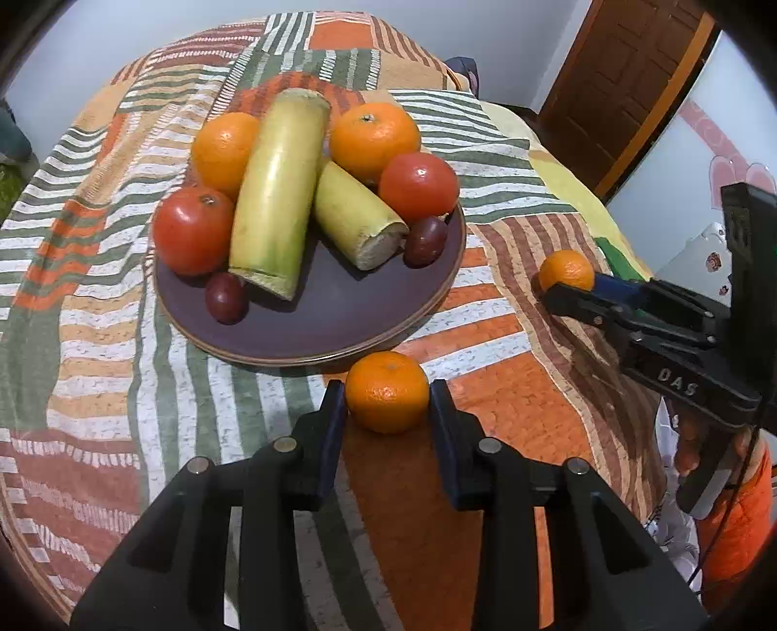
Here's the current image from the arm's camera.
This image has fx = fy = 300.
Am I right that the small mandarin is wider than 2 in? No
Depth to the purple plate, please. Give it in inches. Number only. 5.7
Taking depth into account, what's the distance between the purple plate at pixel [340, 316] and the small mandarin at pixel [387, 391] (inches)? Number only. 2.1
